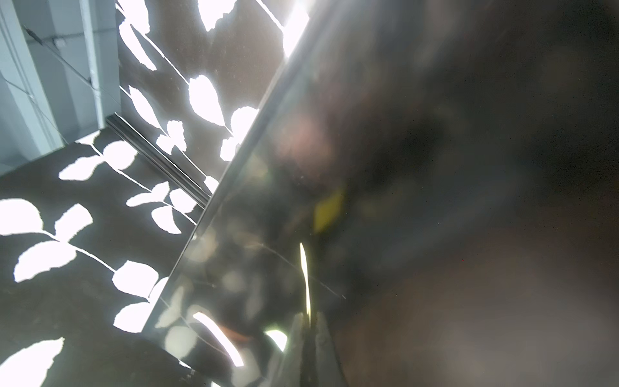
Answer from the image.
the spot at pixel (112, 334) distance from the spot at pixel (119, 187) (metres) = 0.346
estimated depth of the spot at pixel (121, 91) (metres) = 0.600
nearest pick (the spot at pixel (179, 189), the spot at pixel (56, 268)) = spot at pixel (56, 268)
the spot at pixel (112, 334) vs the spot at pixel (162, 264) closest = spot at pixel (112, 334)
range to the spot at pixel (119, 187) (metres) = 0.605
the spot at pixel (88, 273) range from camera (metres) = 0.509
